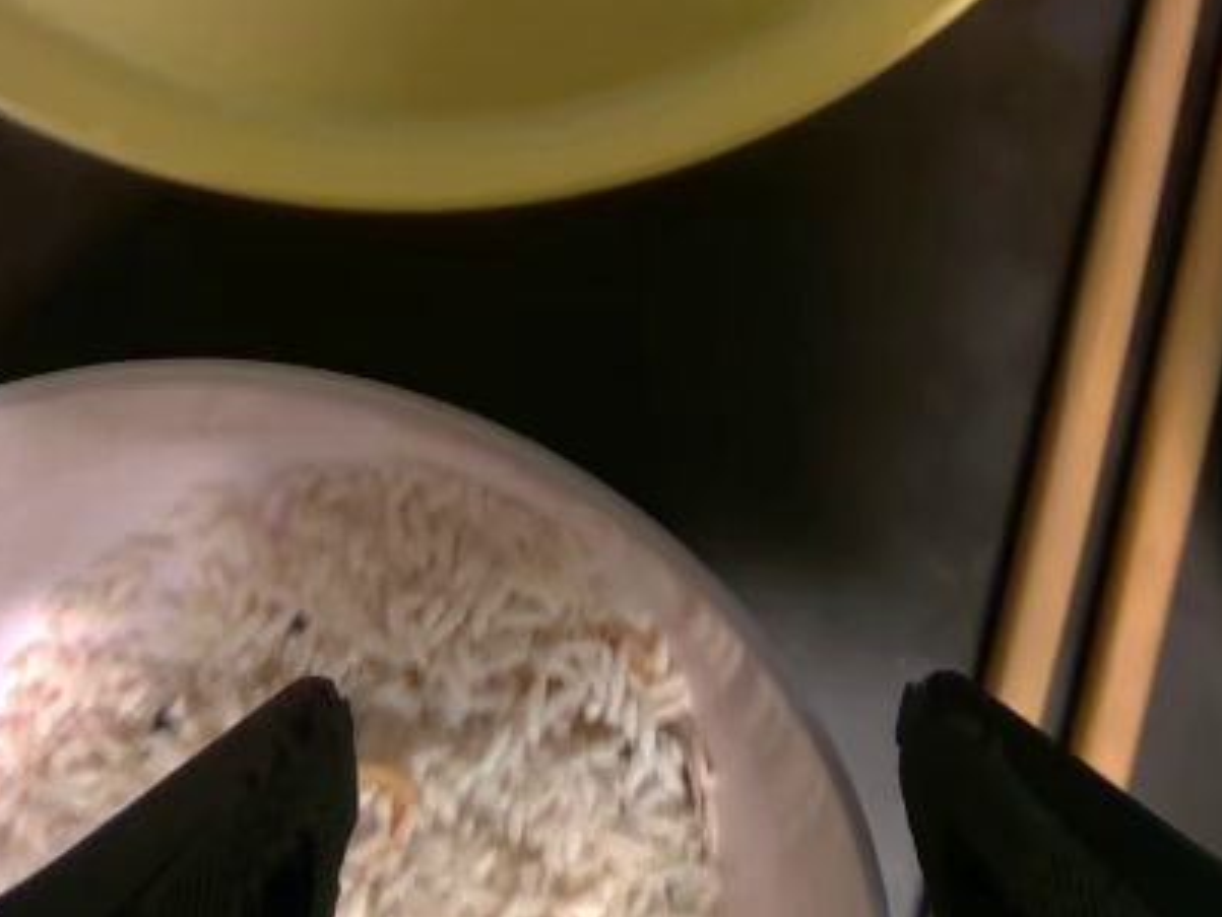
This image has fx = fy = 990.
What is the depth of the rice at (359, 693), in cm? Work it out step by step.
Actual size: about 8.6 cm
Opposite edges: (7, 693), (687, 693)
Apparent size = 687 - 7 = 680 px
Distance from the camera = focal length * actual size / apparent size = 990 * 8.6 / 680 = 12.5 cm
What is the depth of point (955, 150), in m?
0.127
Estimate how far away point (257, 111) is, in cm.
11.7
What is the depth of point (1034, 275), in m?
0.129
